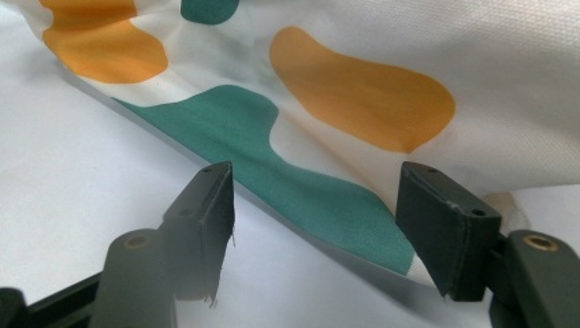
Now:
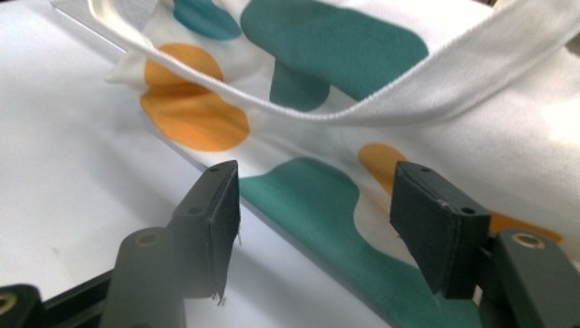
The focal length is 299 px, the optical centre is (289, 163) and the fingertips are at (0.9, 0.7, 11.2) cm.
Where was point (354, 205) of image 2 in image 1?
[272, 125]
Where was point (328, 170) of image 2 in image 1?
[250, 96]
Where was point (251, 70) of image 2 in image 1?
out of view
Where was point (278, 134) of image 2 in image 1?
[196, 61]
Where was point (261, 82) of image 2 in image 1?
[176, 5]
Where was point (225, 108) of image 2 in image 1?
[138, 37]
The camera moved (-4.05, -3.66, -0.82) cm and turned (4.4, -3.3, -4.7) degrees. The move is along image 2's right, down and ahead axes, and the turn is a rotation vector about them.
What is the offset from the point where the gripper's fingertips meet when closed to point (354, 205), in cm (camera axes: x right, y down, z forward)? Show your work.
Same point in image 1: (272, 125)
Lens distortion: small
Corrected for the turn = (272, 125) rotated by (-4.4, 3.3, 4.7) degrees = (291, 148)
Shift in x = 291 - 354 = -63 px
Pixels from centre = 291 - 289 = 2 px
Depth = (focal length · move right - pixels from centre · move ahead) / shift = (299 · (-4.05) - 2 · (-0.82)) / (-63) = (-1210.95 - (-1.64)) / (-63) = -1209.31 / (-63) = 19.2 cm
Right of the camera = (x - centre x) · depth / focal length = (354 - 289) · 19.2 / 299 = 4.2 cm
Down from the camera = (y - centre y) · depth / focal length = (205 - 163) · 19.2 / 299 = 2.7 cm
From the fingertips = (right, down, depth) - fingertips = (4.2, 2.7, 19.2) - (0.9, 0.7, 11.2) = (3.3, 2.0, 8.0) cm
Between the fingers? no
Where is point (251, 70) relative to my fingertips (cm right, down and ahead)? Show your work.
Same point in image 1: out of view, so can't triangulate
Depth by eye ≈ 20.6 cm
Right of the camera = (x - centre x) · depth / focal length = (251 - 289) · 20.6 / 299 = -2.6 cm
Down from the camera = (y - centre y) · depth / focal length = (70 - 163) · 20.6 / 299 = -6.4 cm
From the fingertips = (right, down, depth) - fingertips = (-2.6, -6.4, 20.6) - (0.9, 0.7, 11.2) = (-3.5, -7.1, 9.4) cm
Between the fingers? no
